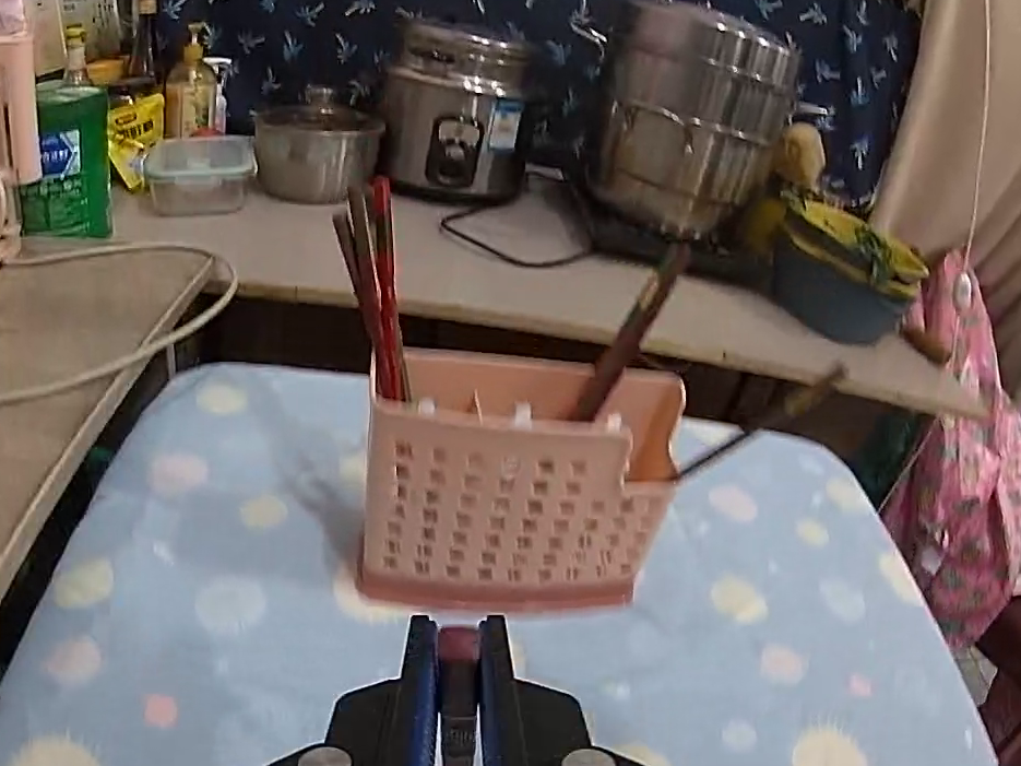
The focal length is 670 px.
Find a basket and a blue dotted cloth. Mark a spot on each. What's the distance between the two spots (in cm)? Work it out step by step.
Basket: at (495, 506), depth ~ 37.4 cm
Blue dotted cloth: at (203, 625), depth ~ 37.9 cm
Offset across the image ~ 19.0 cm
Depth offset = 37.9 - 37.4 = 0.5 cm
Distance = sqrt(offset across the image**2 + depth offset**2) = sqrt(19.0**2 + 0.5**2) = 19.0 cm
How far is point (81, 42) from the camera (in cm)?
68.3
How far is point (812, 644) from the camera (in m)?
0.43
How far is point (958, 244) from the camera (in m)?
1.01
